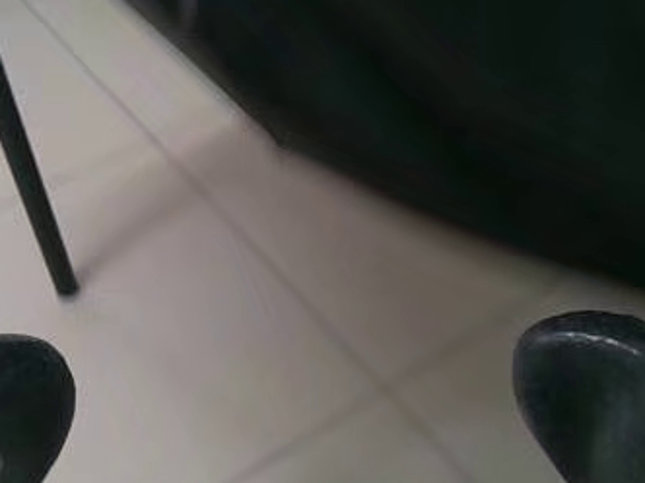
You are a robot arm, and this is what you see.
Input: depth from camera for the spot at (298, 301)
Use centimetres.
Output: 91.6
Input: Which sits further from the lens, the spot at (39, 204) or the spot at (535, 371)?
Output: spot at (39, 204)
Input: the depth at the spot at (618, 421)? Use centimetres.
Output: 8.6
